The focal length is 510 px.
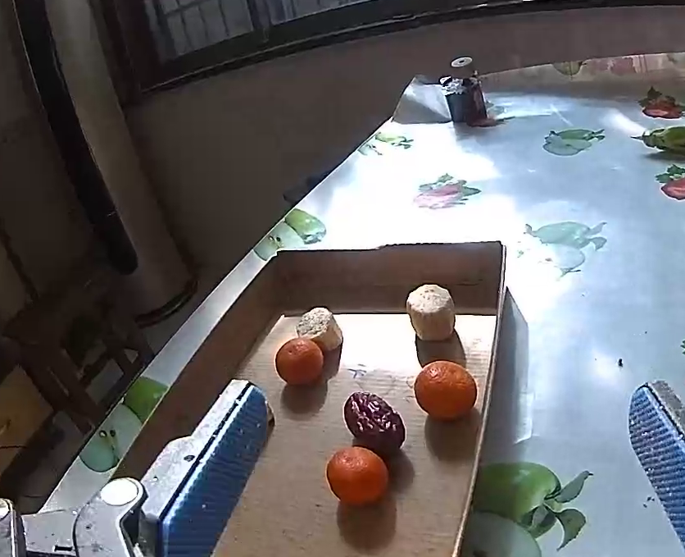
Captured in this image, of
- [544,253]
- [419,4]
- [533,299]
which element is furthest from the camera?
[419,4]

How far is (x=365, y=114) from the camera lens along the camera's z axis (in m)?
1.561

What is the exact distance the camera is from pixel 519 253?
0.410 metres

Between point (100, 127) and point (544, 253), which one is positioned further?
point (100, 127)

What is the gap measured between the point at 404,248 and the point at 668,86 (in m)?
0.544

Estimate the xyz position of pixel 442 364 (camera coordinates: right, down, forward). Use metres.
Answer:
(0.057, 0.051, 0.288)

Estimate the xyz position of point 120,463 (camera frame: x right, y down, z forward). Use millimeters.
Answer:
(-145, 116, 283)

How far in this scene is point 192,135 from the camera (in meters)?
1.907

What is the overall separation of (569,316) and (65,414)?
1.899 meters

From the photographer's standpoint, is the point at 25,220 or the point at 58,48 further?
the point at 25,220

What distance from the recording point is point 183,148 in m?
1.964

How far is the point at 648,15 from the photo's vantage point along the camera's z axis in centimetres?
101.4

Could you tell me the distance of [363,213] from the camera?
0.558 m

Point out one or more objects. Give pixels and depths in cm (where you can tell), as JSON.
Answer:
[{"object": "red date", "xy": [374, 422], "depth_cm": 27.1}, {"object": "cardboard tray", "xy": [493, 284]}]

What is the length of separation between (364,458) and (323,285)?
0.213 meters

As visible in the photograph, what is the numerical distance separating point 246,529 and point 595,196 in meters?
0.422

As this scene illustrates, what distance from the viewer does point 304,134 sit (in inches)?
66.97

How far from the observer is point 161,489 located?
83 mm
